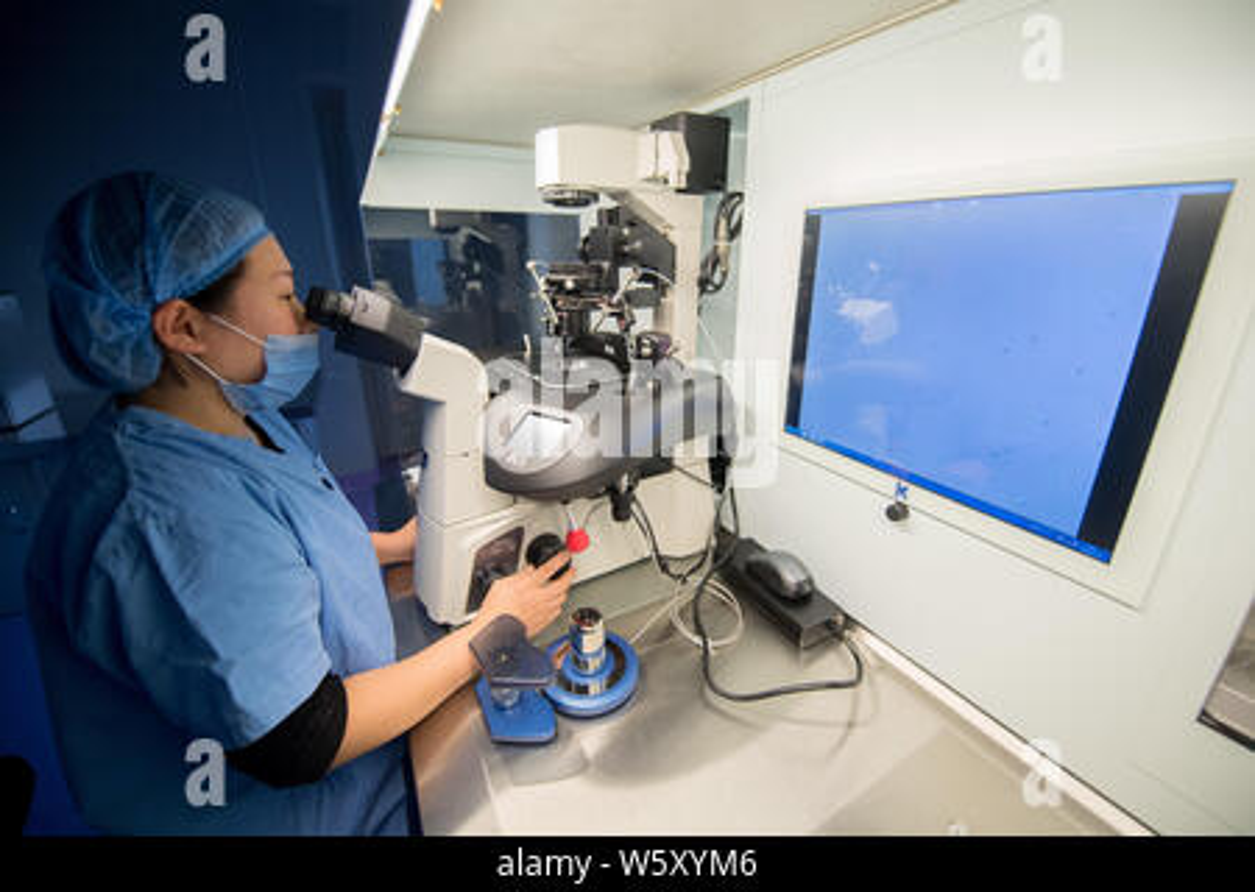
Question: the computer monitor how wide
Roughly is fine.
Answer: 424 millimetres

